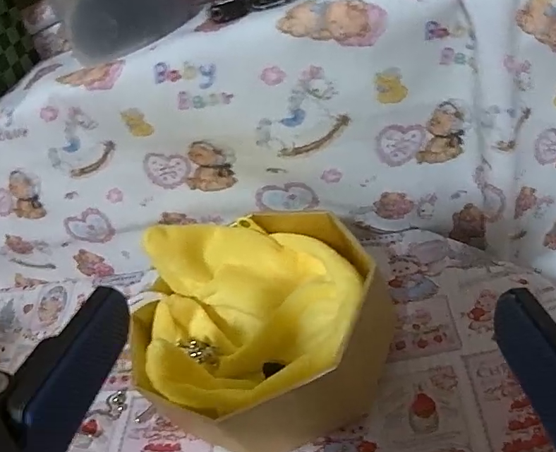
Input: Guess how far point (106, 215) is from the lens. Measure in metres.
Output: I'd estimate 0.262 m.
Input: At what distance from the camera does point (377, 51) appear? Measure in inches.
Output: Depth: 7.2 in.
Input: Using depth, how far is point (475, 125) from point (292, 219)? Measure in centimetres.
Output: Around 11.0 cm, point to point.
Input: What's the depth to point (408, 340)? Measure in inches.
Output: Point (408, 340) sits about 8.1 in away.
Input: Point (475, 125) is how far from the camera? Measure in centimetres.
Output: 20.4 cm or so.
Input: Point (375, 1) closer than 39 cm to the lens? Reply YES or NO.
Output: YES
